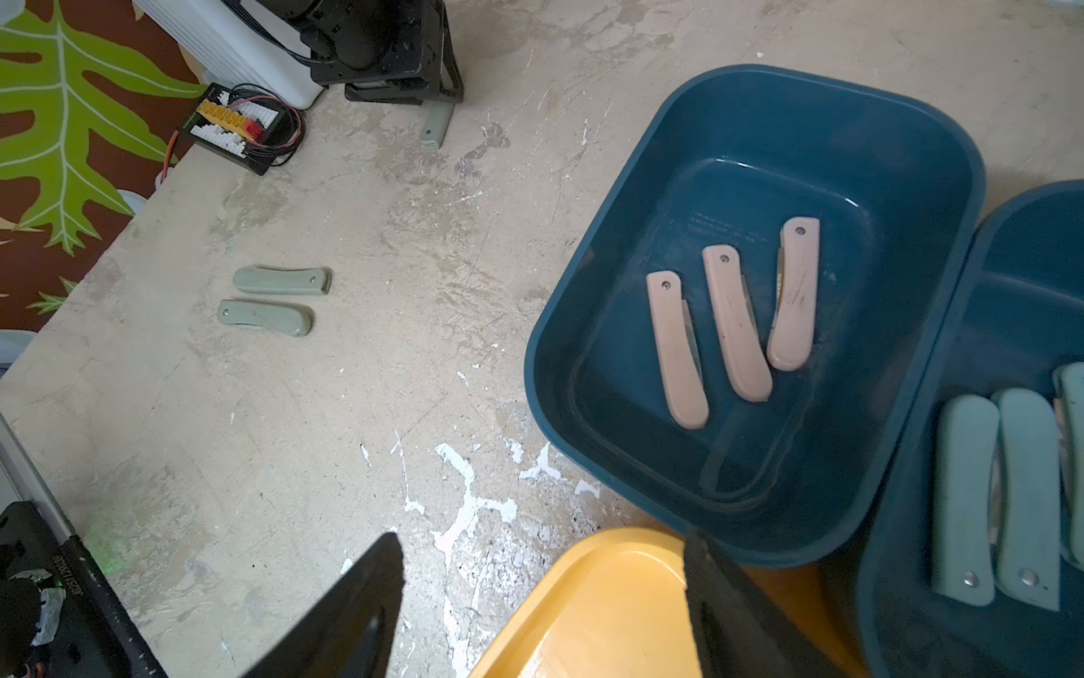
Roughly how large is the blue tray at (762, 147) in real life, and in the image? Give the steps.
Real size ≈ 24.2 cm
Opposite edges: (657, 516), (850, 84)
Apparent size = √((850 - 657)² + (516 - 84)²) = 473 px
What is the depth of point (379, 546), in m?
0.09
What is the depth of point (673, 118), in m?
0.24
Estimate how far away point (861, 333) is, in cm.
21.8
